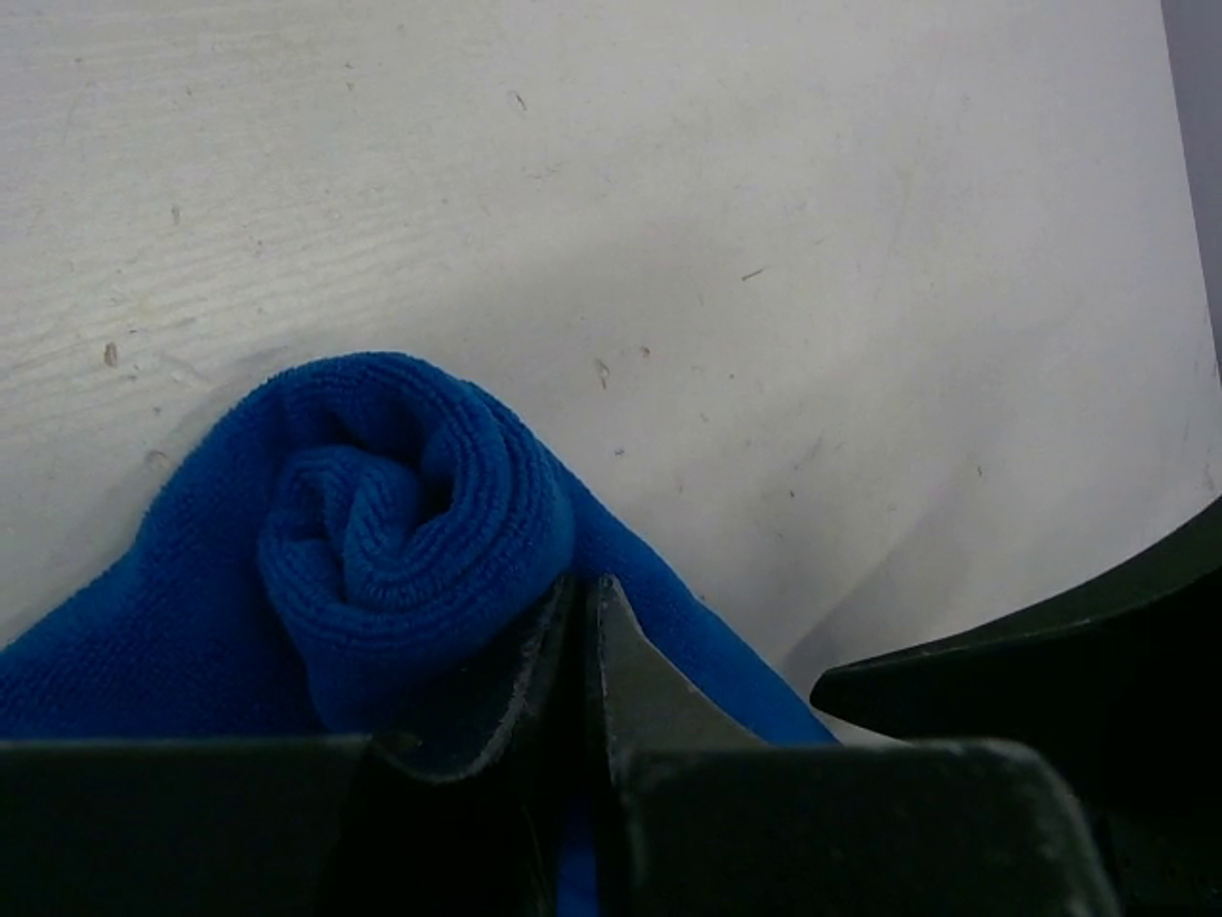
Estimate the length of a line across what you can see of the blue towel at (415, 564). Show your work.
Physical size ≈ 5.2 cm
Endpoints: (415, 684), (417, 359)
Size in pixels = √((417 - 415)² + (684 - 359)²) = 325 px
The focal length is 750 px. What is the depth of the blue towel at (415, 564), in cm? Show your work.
Distance = focal length · physical size / size in pixels = 750 · 5.2 / 325 = 12.0 cm
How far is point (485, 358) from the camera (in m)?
0.165
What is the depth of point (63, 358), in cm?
12.0
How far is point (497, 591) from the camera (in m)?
0.114
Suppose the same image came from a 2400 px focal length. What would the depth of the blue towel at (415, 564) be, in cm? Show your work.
Distance = focal length · physical size / size in pixels = 2400 · 5.2 / 325 = 38.4 cm
